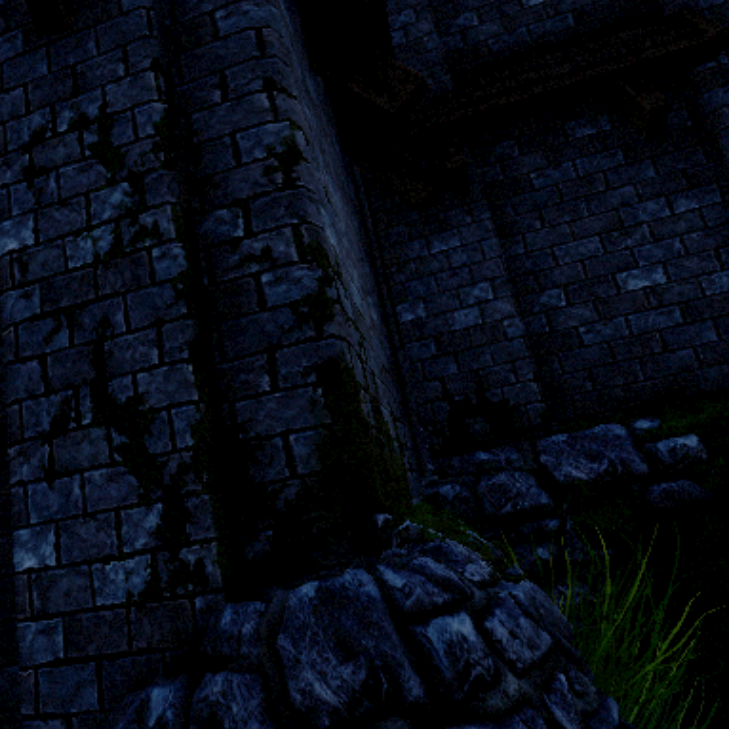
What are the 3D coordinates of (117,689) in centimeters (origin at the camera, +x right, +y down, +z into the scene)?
(-97, 127, 231)

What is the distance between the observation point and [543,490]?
15.4 ft

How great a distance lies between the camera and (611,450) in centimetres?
479

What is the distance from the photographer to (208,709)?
2.05 metres

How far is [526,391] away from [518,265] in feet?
3.87

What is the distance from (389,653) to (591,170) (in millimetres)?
4934

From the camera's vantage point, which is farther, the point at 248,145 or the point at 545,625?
the point at 248,145

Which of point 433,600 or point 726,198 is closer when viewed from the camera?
point 433,600

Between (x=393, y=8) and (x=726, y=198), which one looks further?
(x=393, y=8)

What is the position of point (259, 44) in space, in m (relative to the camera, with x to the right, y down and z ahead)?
(-0.54, -1.63, 2.99)

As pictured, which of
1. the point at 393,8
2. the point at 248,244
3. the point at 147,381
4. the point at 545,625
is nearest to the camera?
the point at 545,625

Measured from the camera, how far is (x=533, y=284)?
5.60 meters

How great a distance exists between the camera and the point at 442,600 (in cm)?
216

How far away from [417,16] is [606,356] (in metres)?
3.74

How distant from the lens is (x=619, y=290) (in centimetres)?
548

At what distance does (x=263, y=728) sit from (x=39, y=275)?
2.14 meters

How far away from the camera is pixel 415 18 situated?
19.8 ft

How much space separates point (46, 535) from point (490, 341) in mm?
3865

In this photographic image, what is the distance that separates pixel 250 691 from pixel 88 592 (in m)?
0.84

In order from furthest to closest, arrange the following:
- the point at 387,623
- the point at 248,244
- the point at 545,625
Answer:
the point at 248,244 > the point at 545,625 > the point at 387,623

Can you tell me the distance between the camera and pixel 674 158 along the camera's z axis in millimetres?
5615

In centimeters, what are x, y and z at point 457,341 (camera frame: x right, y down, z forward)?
(77, -21, 539)

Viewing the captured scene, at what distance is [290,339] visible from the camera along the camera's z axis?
8.75ft
